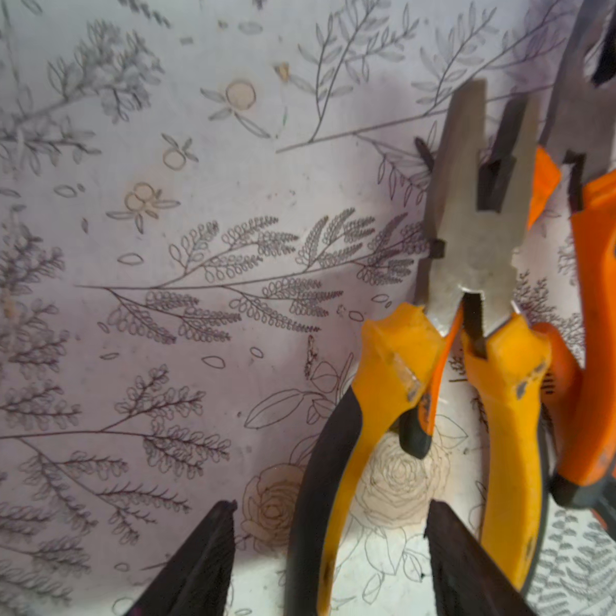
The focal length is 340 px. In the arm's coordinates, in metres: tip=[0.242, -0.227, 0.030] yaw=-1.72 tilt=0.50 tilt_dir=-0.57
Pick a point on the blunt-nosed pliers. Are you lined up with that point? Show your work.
Blunt-nosed pliers: pixel (473, 255)
Spot straight below the gripper: (329, 521)
Error right in the picture ~ 0.036 m
Error up in the picture ~ 0.067 m
Picture right, in the arm's axes = (cos(yaw), sin(yaw)) = (cos(-1.72), sin(-1.72)) = (-0.149, -0.989)
Picture up, in the arm's axes = (-sin(yaw), cos(yaw)) = (0.989, -0.149)
Move = error right * picture right + error up * picture up = 0.036 * (-0.149, -0.989) + 0.067 * (0.989, -0.149) = (0.061, -0.046) m
Target = tip + move = (0.242, -0.227) + (0.061, -0.046) = (0.303, -0.273) m
Length of the move = sqrt(0.061**2 + (-0.046)**2) = 0.076 m
Lined up (within 0.02 m)? 0.076 >= 0.02, so no
